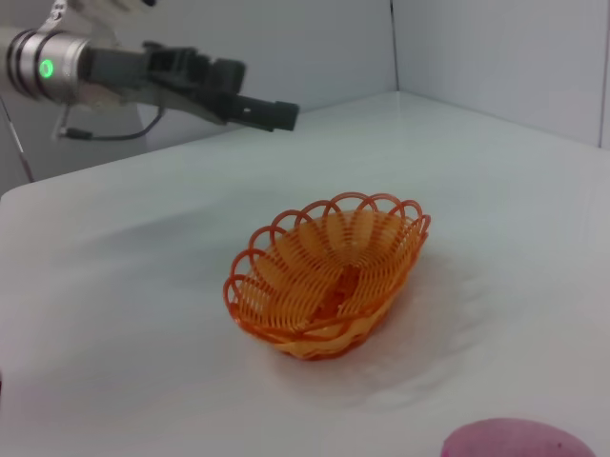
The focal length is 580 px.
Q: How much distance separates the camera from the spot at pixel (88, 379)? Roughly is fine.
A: Close to 37 centimetres.
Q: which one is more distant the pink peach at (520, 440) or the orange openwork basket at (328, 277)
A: the orange openwork basket
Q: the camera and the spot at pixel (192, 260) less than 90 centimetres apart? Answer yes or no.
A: yes
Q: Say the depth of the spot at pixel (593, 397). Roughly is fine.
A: I'd say 29 centimetres.
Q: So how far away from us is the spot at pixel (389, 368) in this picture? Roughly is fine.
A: I'd say 33 centimetres.
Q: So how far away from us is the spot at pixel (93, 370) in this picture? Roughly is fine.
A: Looks like 37 centimetres.
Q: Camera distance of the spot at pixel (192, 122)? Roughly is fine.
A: That's 85 centimetres.
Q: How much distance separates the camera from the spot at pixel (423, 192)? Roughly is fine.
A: 54 centimetres or so.
